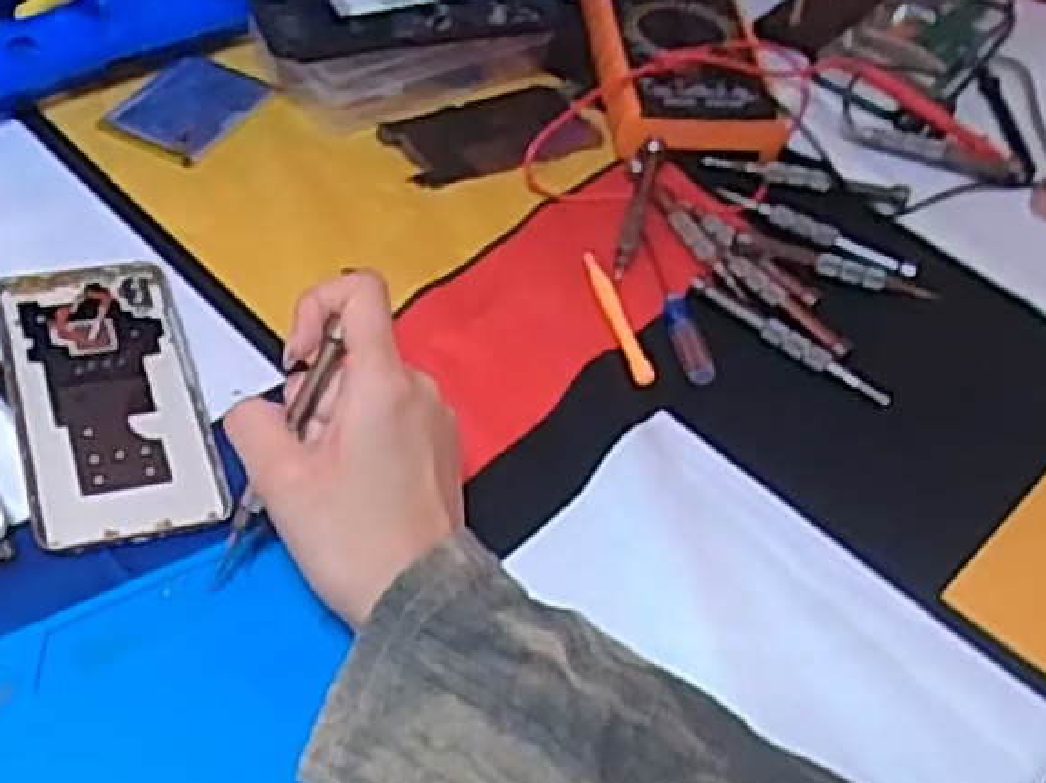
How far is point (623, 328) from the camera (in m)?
0.554
